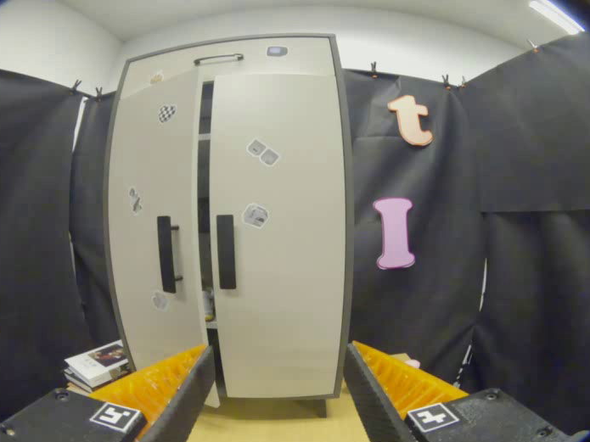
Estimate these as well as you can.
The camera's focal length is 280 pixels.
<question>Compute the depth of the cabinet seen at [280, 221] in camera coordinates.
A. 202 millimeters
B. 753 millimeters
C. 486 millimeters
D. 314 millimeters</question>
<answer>C.</answer>
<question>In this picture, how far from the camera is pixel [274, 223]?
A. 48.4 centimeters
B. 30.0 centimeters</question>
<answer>A.</answer>
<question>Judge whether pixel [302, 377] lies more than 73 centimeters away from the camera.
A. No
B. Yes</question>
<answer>A.</answer>
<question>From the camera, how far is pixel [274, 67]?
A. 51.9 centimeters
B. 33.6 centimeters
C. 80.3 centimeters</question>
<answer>A.</answer>
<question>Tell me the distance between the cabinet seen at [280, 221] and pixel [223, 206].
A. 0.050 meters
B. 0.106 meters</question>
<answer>B.</answer>
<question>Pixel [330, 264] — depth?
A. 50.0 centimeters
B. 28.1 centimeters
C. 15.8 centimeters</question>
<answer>A.</answer>
